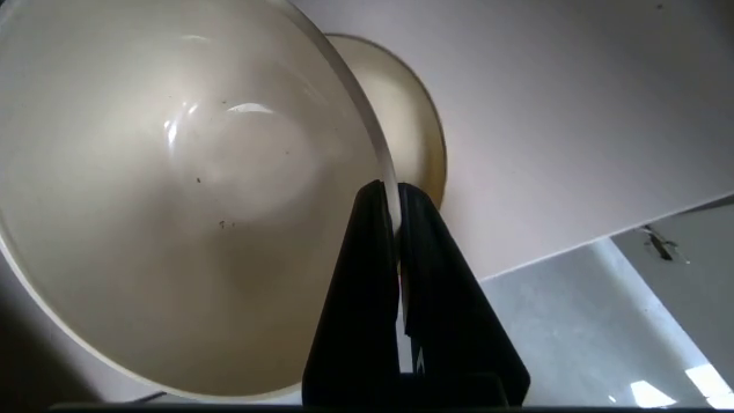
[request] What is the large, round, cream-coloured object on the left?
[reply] A bowl
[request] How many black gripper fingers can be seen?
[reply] Two
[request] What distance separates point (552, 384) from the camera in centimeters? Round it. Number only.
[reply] 51
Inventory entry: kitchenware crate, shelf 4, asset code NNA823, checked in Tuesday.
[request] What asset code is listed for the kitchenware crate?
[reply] The asset code listed for the kitchenware crate is NNA823.
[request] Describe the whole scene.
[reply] A black two-fingered gripper is at the rim of a large cream bowl with a few dark specks inside it. Another round, cream-coloured piece of dishware sits partly hidden behind it on a pale surface. A shiny grey floor with bright reflections shows at the lower right.
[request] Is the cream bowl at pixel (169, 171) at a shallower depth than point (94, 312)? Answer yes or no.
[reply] no
